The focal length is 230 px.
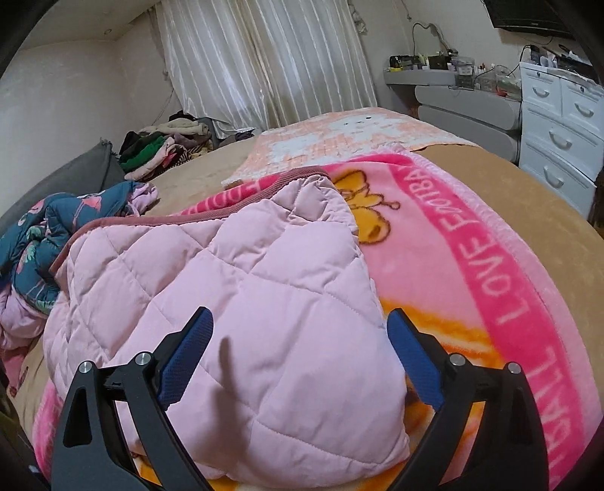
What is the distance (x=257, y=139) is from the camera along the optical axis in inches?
50.12

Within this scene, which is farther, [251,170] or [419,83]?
[419,83]

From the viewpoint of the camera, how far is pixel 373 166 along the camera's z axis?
0.42 metres

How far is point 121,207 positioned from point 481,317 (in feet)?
3.60

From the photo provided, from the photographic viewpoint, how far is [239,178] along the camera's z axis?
0.70 metres

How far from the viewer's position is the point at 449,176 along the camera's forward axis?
14.24 inches

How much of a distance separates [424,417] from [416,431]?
0.043 ft

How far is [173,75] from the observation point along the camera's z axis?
1.76 metres

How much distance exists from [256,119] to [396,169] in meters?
2.33

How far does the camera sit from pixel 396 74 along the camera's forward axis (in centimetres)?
171.3

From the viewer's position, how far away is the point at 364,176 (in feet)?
1.40

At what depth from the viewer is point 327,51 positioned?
5.832 feet

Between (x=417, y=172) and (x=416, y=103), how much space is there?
2334 mm

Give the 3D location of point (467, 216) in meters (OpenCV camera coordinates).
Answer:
(0.245, -0.046, 0.271)

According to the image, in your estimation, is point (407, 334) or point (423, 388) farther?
point (407, 334)

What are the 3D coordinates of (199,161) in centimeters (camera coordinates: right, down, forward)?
(-63.8, -54.9, 130.4)

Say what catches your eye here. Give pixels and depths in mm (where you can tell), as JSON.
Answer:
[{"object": "pink quilted jacket", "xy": [242, 302]}, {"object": "pink blanket", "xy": [491, 264], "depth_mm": 202}]

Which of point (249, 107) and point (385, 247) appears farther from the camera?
point (249, 107)
